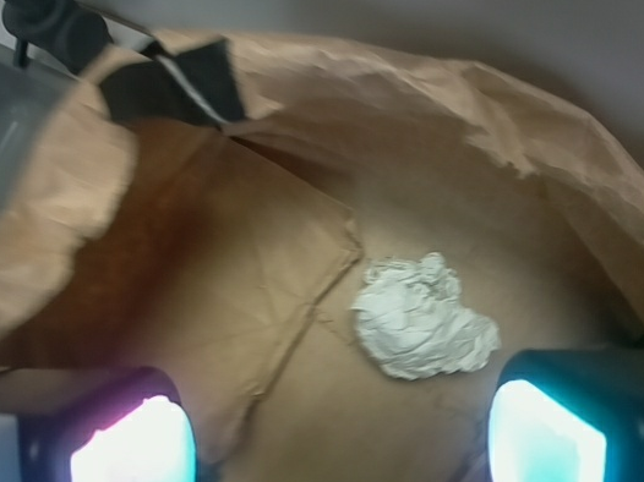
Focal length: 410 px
farther of the white paper at (423, 322) and the brown paper bag at (522, 148) - the white paper
the brown paper bag at (522, 148) to the white paper at (423, 322) dist - 8.1 cm
lens-to-spot at pixel (129, 339) distance - 21.1 cm
